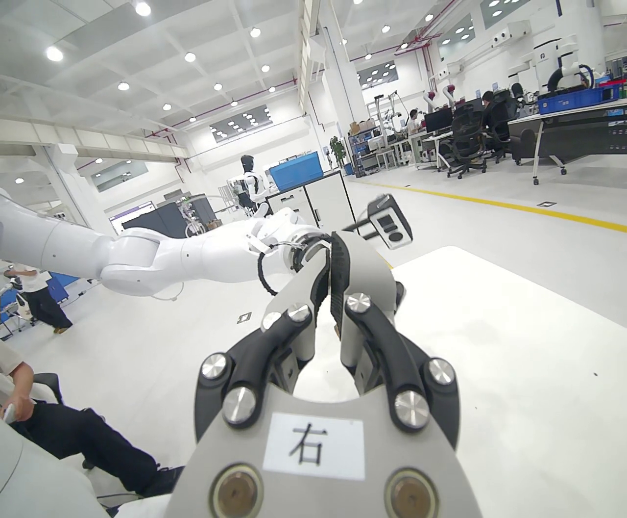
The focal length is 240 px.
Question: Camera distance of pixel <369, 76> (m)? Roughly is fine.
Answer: 5.92 m

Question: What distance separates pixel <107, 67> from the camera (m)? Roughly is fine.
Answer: 3.43 m

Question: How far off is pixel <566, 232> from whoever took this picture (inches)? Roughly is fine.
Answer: 60 in

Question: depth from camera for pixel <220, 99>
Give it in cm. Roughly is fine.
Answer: 578 cm

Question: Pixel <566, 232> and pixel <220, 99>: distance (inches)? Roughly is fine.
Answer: 274 in

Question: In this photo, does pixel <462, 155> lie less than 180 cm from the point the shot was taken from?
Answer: Nope

